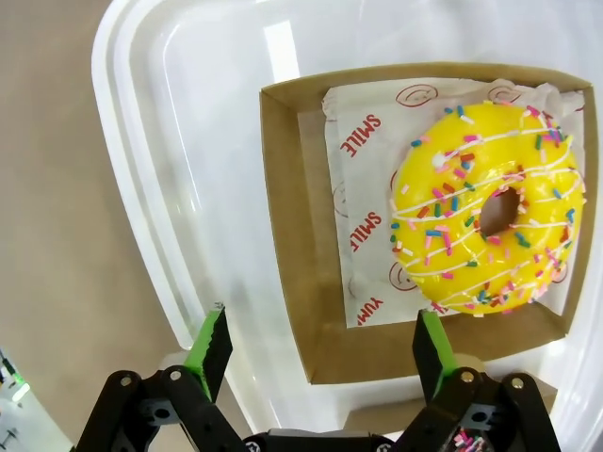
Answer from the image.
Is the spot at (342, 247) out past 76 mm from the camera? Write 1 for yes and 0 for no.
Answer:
1
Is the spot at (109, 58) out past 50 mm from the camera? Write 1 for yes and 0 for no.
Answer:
1
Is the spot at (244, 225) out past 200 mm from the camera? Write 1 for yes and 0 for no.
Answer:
0
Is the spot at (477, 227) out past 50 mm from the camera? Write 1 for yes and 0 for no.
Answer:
1
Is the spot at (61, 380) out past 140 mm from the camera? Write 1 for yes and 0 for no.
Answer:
1
